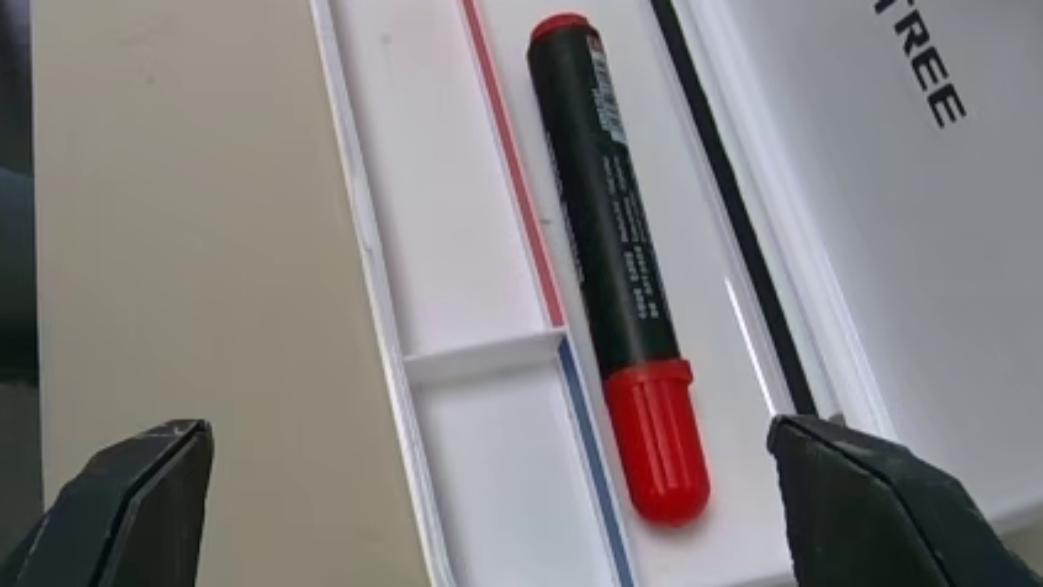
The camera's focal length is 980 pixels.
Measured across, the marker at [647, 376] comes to 16 mm.
